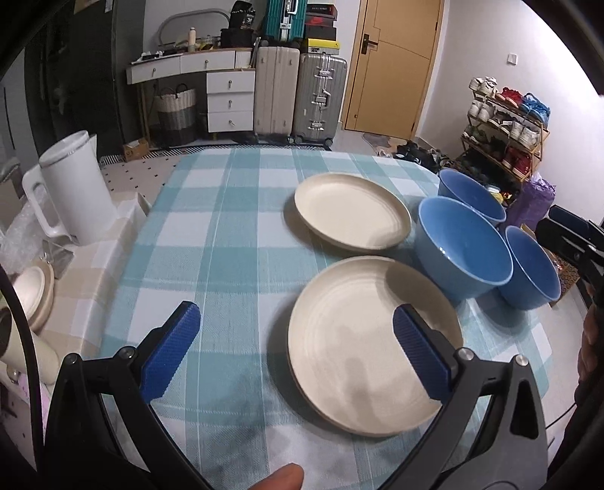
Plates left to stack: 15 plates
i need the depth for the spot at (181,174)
479 mm
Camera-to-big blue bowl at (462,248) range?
334 mm
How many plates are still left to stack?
15 plates
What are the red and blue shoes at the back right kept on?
A shoe rack
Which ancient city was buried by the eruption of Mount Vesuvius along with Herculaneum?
Pompeii
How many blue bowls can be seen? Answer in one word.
Three
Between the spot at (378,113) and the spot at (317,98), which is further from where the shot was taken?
the spot at (378,113)
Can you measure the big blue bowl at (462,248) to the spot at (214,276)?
412 mm
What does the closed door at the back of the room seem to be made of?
It seems to be made of wood.
